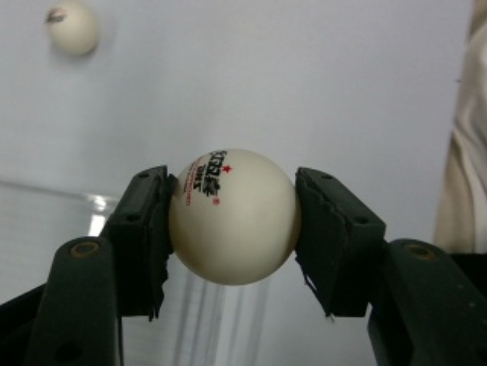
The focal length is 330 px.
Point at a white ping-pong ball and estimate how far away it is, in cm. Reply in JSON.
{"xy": [72, 22], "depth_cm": 24.8}
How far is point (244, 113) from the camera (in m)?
0.271
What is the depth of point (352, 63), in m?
0.265
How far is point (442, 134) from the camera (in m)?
0.258
